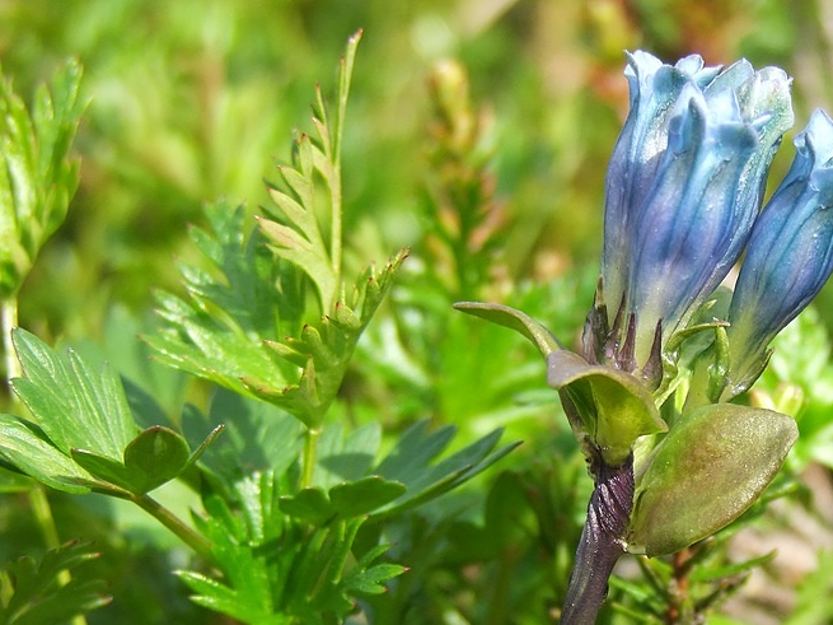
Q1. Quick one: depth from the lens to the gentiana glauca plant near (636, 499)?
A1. 0.149 m

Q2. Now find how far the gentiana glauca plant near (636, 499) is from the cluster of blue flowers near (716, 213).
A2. 0.019 m

